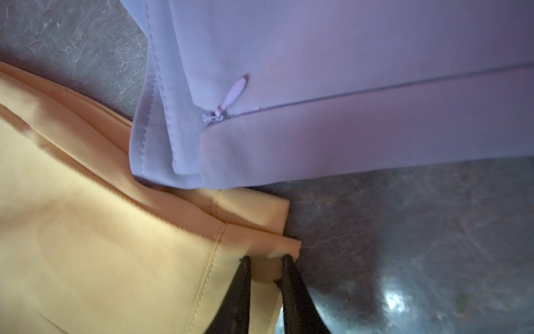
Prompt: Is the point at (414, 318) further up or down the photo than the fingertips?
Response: down

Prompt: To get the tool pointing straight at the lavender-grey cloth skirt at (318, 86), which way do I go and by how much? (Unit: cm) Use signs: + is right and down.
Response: [2.1, -8.0]

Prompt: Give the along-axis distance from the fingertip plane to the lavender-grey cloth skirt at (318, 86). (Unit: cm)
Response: 1.6

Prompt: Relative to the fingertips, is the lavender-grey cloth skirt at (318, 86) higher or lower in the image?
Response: higher

